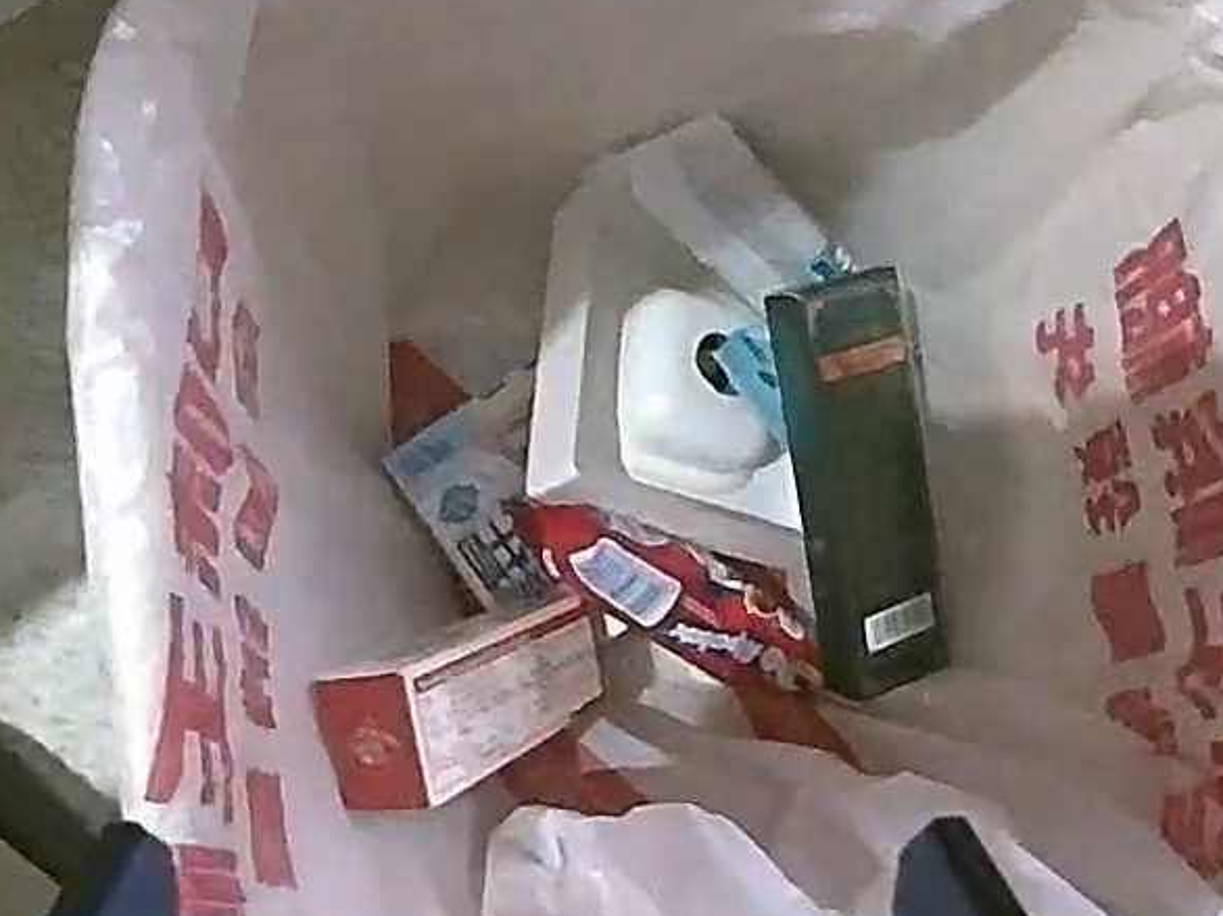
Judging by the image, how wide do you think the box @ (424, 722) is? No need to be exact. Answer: approximately 4 centimeters
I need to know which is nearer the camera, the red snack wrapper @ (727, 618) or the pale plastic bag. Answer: the pale plastic bag
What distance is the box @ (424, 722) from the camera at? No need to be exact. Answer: approximately 28 centimeters
